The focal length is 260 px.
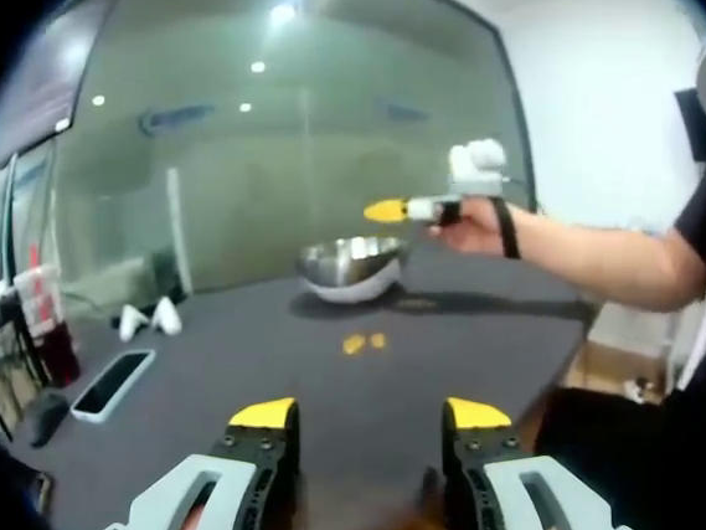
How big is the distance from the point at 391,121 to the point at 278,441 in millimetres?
1002

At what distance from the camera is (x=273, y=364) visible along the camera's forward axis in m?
0.269

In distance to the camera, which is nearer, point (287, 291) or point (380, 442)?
point (380, 442)

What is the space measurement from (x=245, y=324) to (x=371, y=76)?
3.039ft

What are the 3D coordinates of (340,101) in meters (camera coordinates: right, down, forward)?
(-0.051, -0.556, 0.770)

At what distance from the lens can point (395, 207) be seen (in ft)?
1.125

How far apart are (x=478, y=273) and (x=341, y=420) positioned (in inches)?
16.84

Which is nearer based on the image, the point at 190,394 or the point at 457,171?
the point at 190,394

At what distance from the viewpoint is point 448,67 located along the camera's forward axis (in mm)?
940

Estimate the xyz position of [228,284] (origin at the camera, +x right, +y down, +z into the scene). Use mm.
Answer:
(-369, 55, 720)

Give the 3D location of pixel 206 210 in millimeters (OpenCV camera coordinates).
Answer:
(-417, -157, 655)

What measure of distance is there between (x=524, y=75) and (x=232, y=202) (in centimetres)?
177.8

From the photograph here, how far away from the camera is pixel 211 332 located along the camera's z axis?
1.220 ft

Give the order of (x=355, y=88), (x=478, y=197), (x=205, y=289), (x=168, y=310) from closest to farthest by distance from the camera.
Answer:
(x=478, y=197) < (x=168, y=310) < (x=205, y=289) < (x=355, y=88)

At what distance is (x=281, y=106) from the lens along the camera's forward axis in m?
0.690

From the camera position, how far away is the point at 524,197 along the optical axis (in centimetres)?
127.4

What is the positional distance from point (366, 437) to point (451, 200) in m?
0.277

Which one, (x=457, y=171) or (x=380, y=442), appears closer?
(x=380, y=442)

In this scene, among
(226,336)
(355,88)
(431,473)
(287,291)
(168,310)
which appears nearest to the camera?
(431,473)

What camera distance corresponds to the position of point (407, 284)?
0.490 metres

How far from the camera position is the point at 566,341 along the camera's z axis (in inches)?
8.26

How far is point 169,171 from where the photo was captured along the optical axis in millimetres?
578

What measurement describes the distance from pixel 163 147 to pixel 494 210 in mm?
814
